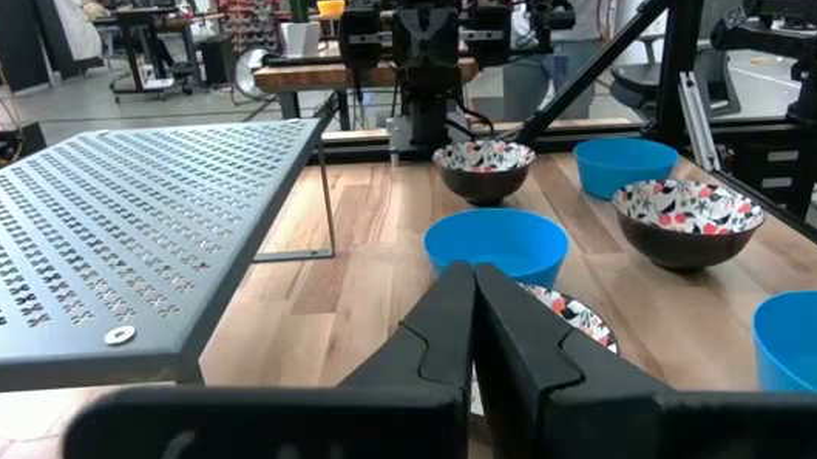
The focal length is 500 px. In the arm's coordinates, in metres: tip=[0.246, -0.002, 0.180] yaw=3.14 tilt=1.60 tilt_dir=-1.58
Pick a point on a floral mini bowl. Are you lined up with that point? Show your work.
Floral mini bowl: pixel (698, 243)
Spot straight below the gripper: below the image
Offset right in the image ~ 0.195 m
Offset up in the image ~ 0.267 m
Image right, in the arm's axes = (cos(yaw), sin(yaw)) = (cos(3.14), sin(3.14)) = (-1.000, 0.002)
Image up, in the arm's axes = (-sin(yaw), cos(yaw)) = (-0.002, -1.000)
Move = offset right * image right + offset up * image up = 0.195 * (-1.000, 0.002) + 0.267 * (-0.002, -1.000) = (-0.196, -0.267) m
Target = tip + move = (0.246, -0.002) + (-0.196, -0.267) = (0.050, -0.269) m
Length of the move = sqrt((-0.196)**2 + (-0.267)**2) = 0.331 m
Lined up (within 0.02 m)? 0.331 >= 0.02, so no
